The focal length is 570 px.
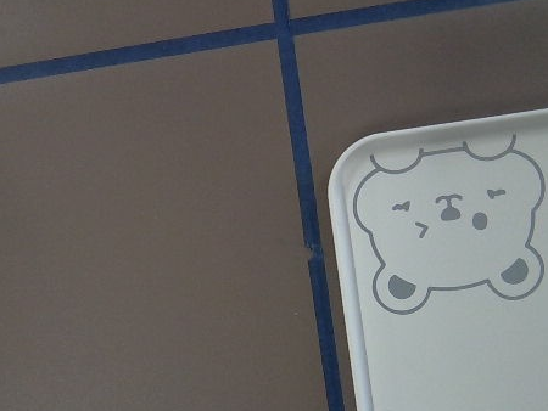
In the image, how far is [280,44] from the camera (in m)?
0.35

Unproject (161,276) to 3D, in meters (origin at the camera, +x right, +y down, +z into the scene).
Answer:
(-0.071, 0.045, 0.352)

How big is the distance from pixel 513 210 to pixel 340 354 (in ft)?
0.45

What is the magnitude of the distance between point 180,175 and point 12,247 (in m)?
0.12

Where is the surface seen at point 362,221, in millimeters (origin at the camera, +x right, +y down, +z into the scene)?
(54, 10, 348)

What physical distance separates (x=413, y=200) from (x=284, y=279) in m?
0.09

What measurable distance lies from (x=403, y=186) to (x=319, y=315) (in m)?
0.09

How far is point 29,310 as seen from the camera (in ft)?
1.16

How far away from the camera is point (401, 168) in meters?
0.35

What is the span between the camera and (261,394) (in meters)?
0.35

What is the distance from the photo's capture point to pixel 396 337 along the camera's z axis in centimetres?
34.8

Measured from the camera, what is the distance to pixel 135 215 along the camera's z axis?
1.154 feet

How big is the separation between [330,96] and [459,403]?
0.670 ft

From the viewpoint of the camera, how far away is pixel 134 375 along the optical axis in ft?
1.16

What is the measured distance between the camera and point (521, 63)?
34.7cm

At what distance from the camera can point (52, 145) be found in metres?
0.35

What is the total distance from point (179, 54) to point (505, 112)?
19.9 cm

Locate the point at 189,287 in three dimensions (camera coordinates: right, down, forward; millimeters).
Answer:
(-53, 52, 352)
